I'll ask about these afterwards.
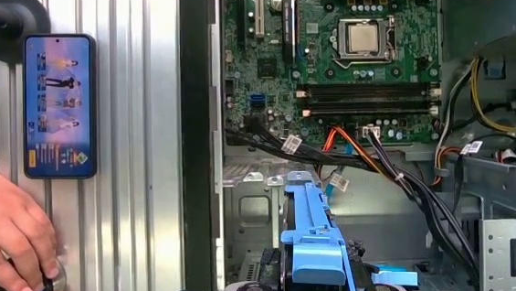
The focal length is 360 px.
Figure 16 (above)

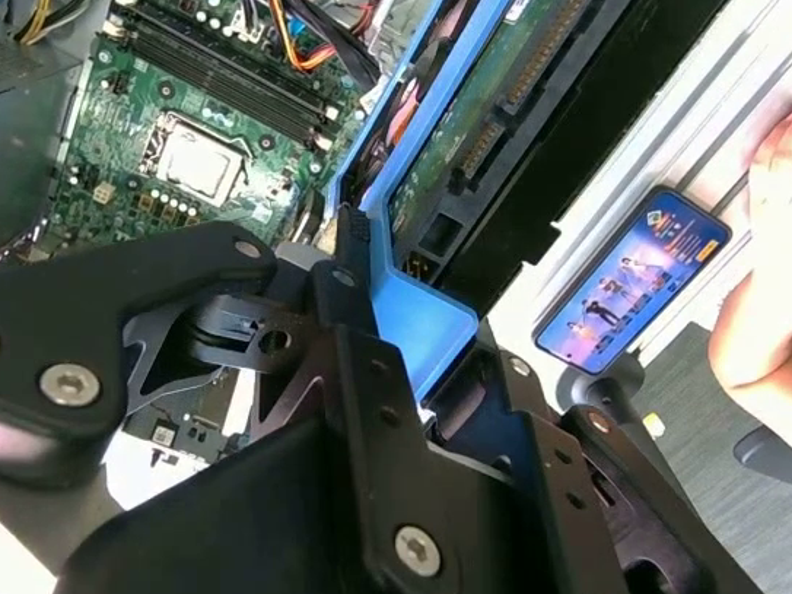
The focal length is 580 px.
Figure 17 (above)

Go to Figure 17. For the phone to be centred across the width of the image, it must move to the left.
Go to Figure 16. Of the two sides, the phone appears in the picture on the left.
